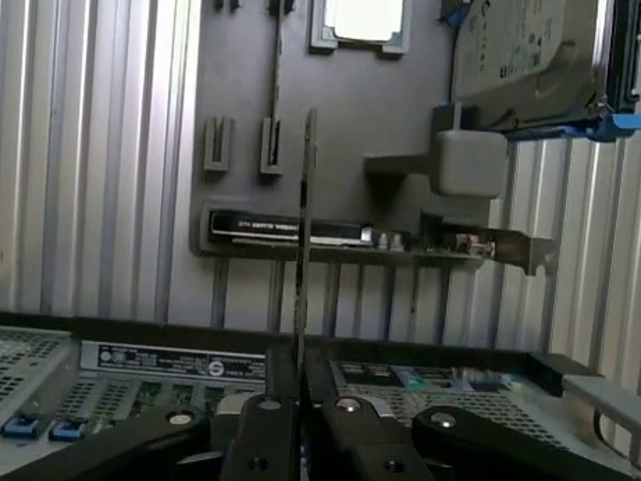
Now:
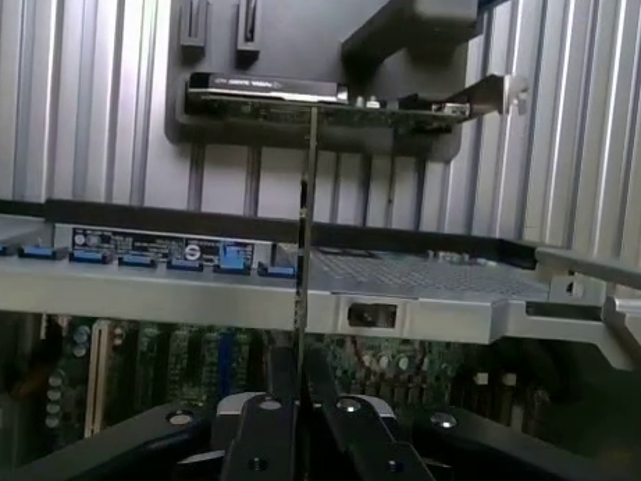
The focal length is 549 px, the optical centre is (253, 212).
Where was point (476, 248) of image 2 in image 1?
[501, 363]
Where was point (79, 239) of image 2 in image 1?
[105, 356]
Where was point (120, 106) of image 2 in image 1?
[144, 221]
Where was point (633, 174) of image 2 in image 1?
out of view
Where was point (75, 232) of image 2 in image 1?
[101, 349]
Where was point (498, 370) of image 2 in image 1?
out of view
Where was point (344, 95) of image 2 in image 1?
[367, 236]
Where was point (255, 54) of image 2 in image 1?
[278, 176]
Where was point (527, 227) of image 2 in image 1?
[553, 335]
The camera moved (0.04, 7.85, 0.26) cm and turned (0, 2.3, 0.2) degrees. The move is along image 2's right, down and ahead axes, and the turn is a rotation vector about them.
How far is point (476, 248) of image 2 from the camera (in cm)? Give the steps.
Same point in image 1: (501, 363)
Lens distortion: small
With the camera's turn undone = (501, 363) rotated by (0, -2.3, -0.2) degrees = (475, 360)
Parallax in y = 360 - 248 = 112 px
Pixels from centre = 360 - 212 = 148 px
Depth = (focal length * move down - pixels from centre * move ahead) / parallax = (549 * 7.85 - 148 * 0.26) / 112 = (4309.65 - 38.48) / 112 = 4271.17 / 112 = 38.1 cm
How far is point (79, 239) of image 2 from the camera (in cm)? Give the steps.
Same point in image 1: (105, 356)
Lens distortion: small
With the camera's turn undone = (105, 356) rotated by (0, -2.3, -0.2) degrees = (82, 358)
Parallax in y = 358 - 239 = 119 px
Pixels from centre = 358 - 212 = 146 px
Depth = (focal length * move down - pixels from centre * move ahead) / parallax = (549 * 7.85 - 146 * 0.26) / 119 = (4309.65 - 37.96) / 119 = 4271.69 / 119 = 35.9 cm
